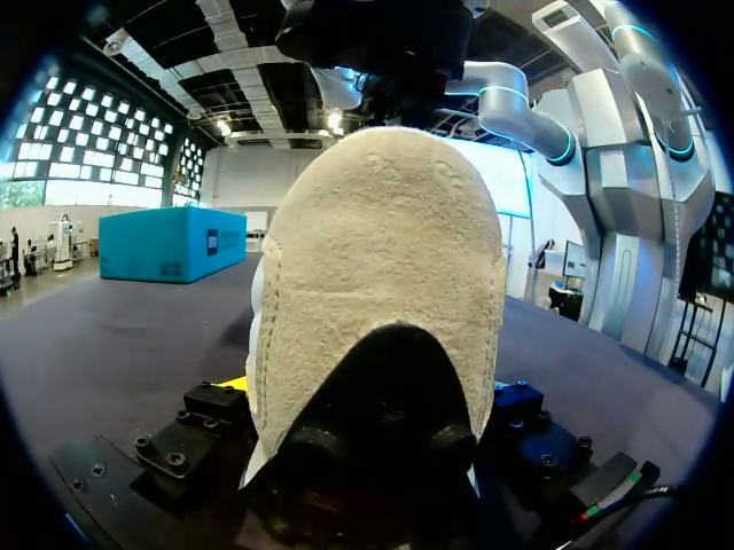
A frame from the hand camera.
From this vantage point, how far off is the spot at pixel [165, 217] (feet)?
1
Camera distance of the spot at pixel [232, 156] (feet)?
18
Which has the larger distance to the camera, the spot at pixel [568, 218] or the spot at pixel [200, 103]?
spot at pixel [200, 103]
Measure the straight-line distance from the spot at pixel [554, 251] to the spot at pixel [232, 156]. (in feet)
25
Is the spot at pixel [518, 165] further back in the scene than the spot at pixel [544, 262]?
No.
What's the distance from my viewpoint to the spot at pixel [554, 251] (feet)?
7
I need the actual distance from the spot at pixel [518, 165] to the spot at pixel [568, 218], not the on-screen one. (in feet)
4
